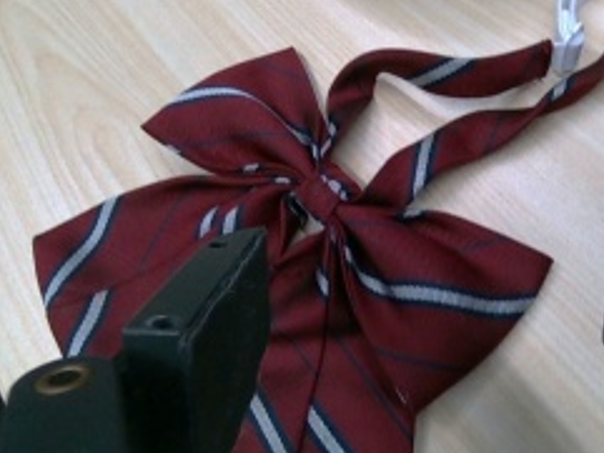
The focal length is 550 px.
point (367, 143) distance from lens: 18.2 cm
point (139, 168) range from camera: 20.6 cm
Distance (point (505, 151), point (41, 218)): 16.4 cm
